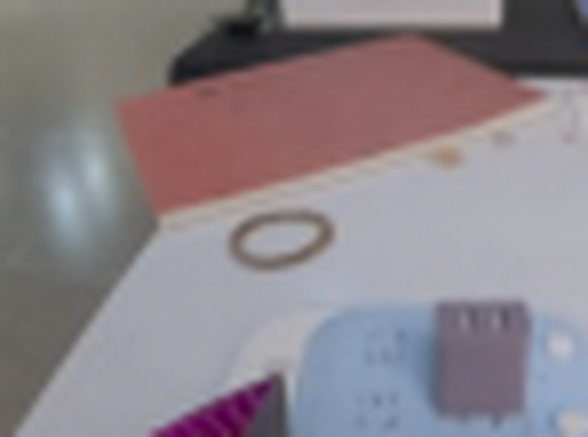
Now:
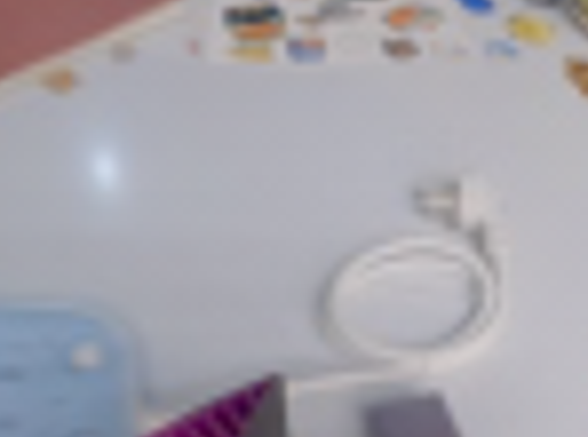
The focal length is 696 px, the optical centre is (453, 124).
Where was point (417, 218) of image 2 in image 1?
out of view
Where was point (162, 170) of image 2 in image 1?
[571, 224]
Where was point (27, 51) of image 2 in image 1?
[408, 132]
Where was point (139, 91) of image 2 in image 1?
[528, 167]
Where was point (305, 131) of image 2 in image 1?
out of view
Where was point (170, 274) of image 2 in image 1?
out of view
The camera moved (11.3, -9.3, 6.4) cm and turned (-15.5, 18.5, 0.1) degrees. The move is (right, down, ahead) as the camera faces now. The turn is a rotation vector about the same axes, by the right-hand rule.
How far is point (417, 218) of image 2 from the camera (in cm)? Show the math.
In image 1: out of view, so can't triangulate
Depth ≈ 42.9 cm
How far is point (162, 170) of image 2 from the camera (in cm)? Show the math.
In image 1: (571, 224)
Lens distortion: too large to triangulate
Depth ≈ 42.4 cm
